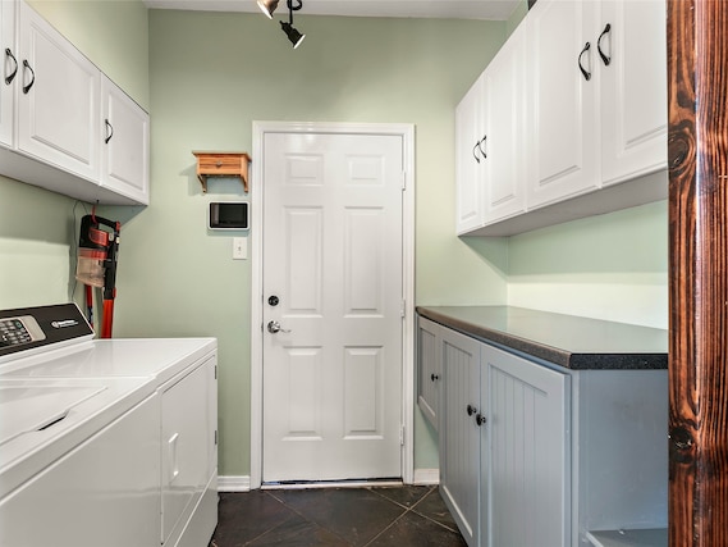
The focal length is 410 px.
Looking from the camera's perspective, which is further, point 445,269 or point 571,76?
point 445,269

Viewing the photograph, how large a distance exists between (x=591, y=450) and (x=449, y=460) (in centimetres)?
97

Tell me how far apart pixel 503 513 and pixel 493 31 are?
2.45 meters

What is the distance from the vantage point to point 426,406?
221cm

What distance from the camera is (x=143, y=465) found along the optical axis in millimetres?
1156

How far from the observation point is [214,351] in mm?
1909

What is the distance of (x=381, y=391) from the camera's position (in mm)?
2376

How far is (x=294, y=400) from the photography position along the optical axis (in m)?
2.32

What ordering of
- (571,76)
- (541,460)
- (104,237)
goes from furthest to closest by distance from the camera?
1. (104,237)
2. (571,76)
3. (541,460)

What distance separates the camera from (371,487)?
2.31 metres

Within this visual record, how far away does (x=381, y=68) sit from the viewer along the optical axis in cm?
236

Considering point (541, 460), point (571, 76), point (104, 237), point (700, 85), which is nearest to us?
point (700, 85)

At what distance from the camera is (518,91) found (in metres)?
1.70

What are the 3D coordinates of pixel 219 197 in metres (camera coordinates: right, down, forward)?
(-0.81, -0.42, 2.27)

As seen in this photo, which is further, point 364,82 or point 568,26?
point 364,82

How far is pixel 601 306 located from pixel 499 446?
2.46ft

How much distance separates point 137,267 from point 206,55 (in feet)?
4.08

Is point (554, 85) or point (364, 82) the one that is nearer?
point (554, 85)

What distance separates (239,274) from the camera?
2.29 m

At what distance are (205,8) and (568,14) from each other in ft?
6.18

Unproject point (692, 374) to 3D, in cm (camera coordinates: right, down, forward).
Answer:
(37, 11, 48)

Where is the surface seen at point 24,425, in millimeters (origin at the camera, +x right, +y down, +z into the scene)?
(-690, 310, 805)

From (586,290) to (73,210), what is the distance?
2423 millimetres
